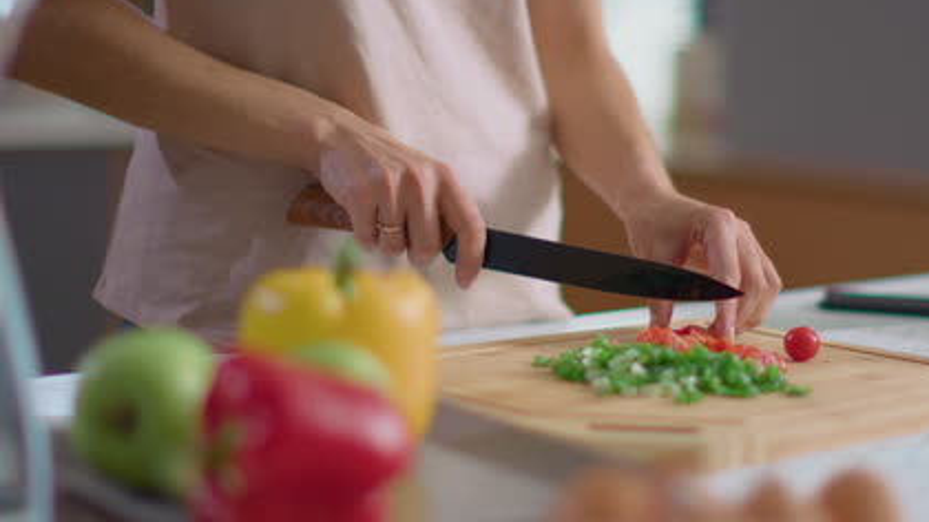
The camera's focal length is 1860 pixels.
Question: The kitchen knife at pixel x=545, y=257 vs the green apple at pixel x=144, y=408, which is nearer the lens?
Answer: the green apple

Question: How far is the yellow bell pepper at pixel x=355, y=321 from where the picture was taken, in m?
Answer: 0.886m

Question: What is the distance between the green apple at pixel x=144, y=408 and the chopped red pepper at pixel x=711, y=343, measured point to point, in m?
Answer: 0.473m

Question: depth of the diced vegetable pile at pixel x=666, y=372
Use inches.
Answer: 43.2in

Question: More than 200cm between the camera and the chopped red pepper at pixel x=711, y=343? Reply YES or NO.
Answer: NO

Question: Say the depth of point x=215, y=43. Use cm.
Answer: 132.2cm

